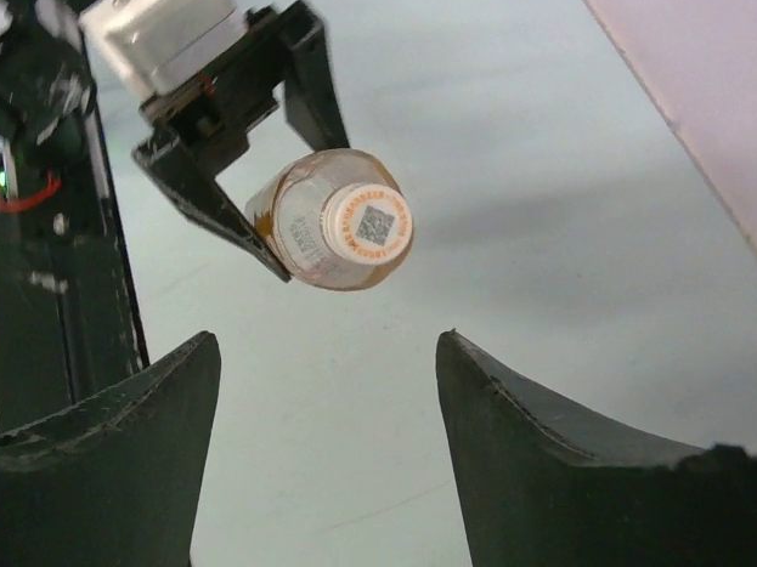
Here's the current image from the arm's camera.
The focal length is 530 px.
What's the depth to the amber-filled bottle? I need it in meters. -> approximately 0.189m
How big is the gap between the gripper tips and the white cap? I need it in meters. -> approximately 0.056m
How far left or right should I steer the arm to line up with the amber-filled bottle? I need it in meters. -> right: 0.001m
